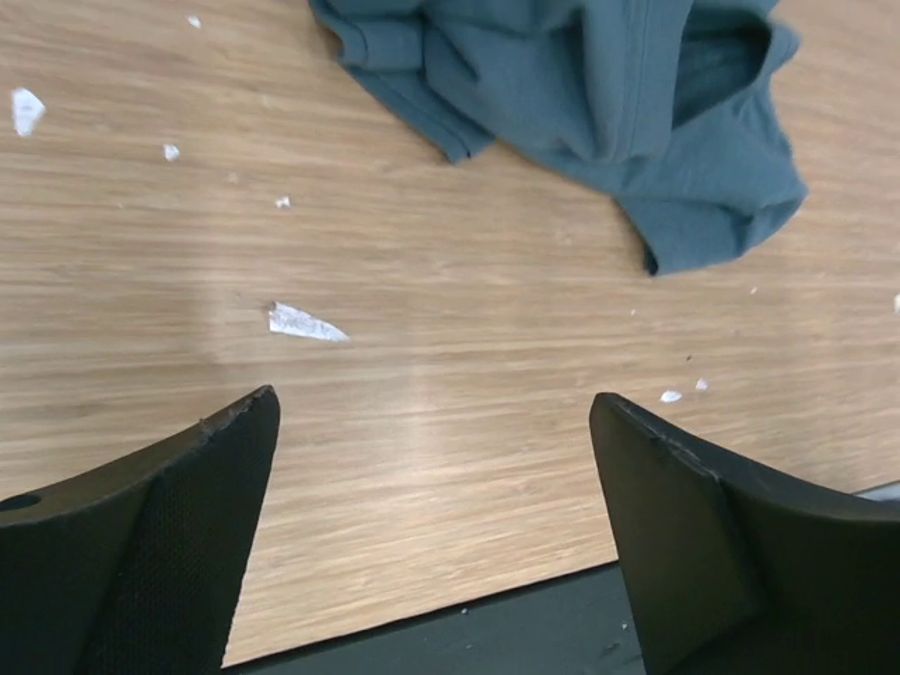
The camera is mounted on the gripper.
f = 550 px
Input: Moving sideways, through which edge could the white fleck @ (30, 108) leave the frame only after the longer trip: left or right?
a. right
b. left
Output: a
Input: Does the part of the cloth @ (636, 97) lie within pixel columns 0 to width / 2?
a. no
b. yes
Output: a
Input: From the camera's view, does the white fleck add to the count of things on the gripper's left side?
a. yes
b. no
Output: a
